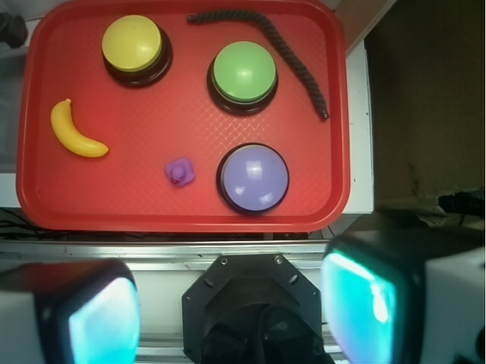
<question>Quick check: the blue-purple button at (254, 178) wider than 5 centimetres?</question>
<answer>yes</answer>
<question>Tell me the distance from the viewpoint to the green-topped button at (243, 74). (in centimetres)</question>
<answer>28.2 centimetres.</answer>
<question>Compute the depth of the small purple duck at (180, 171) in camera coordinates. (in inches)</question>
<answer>11.4 inches from the camera.</answer>
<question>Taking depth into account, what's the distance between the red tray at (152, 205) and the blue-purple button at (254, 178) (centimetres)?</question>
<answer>I'd say 12.6 centimetres.</answer>
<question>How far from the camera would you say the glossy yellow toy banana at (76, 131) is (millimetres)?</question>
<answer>Around 293 millimetres.</answer>
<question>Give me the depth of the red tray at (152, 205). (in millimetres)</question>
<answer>299 millimetres or so.</answer>
